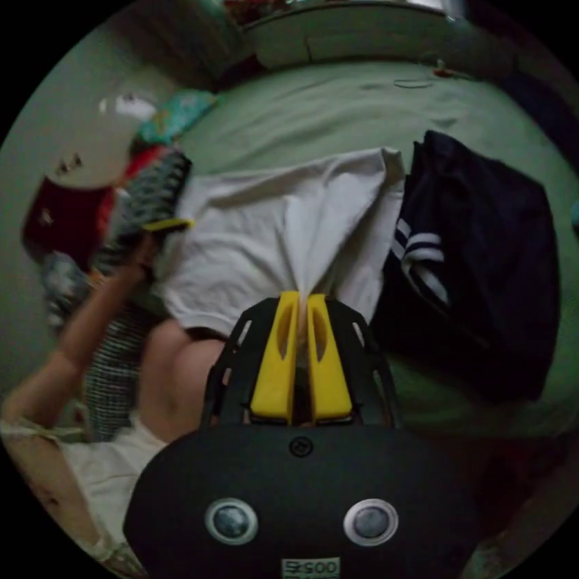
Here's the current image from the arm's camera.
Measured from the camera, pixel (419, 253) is 22.3 centimetres away.
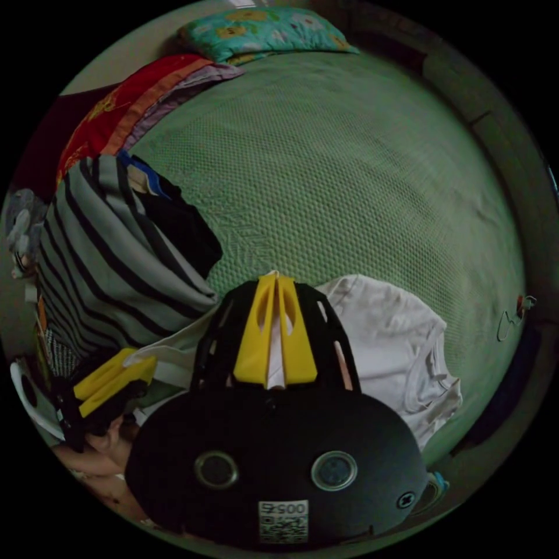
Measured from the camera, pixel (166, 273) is 12.0 centimetres away.
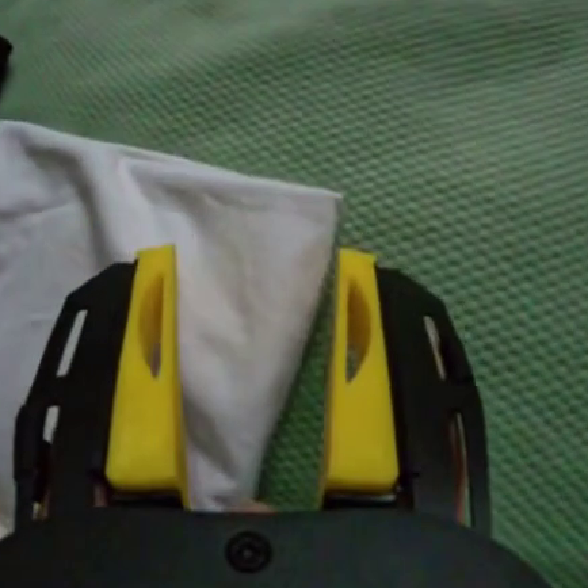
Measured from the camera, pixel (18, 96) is 31.0 centimetres away.
